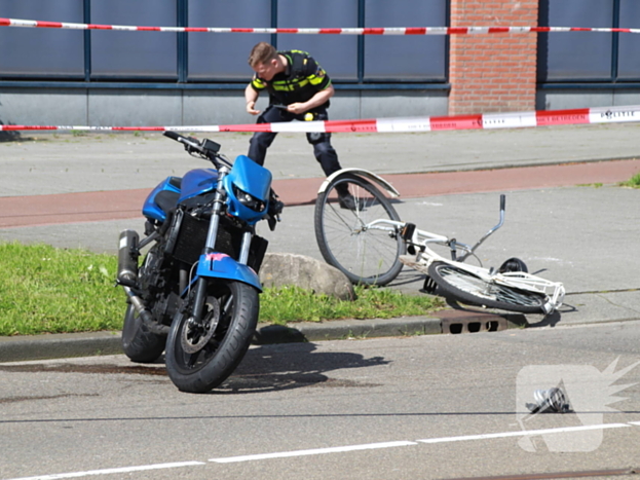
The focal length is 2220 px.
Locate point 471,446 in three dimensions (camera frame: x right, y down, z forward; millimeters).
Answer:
(632, 864, 9282)

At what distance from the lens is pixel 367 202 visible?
54.5 ft

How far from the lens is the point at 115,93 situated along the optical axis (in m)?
39.2

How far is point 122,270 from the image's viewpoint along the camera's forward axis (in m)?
12.1

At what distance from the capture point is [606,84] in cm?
4548

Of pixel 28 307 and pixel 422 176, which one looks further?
pixel 422 176

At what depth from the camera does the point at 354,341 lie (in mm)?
13930

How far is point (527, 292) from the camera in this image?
14908 mm

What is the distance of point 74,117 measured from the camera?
127 ft

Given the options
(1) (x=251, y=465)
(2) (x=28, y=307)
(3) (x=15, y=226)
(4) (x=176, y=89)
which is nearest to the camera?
(1) (x=251, y=465)

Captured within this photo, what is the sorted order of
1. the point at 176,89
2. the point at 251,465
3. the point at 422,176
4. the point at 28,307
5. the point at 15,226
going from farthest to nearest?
the point at 176,89
the point at 422,176
the point at 15,226
the point at 28,307
the point at 251,465

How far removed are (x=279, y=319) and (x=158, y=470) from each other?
541cm

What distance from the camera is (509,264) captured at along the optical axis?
51.0ft

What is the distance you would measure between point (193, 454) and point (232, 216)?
7.92 ft

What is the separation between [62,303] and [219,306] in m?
3.38

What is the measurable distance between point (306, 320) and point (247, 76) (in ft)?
88.3

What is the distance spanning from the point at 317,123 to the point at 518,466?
38.0 feet

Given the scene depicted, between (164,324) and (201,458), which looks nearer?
(201,458)

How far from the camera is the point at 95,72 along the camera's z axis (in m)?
39.1

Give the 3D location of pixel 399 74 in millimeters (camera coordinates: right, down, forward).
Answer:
(1527, -3193, 42814)

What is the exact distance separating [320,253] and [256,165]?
6900 millimetres

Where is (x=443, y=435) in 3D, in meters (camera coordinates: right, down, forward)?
(0.53, 0.85, 9.62)
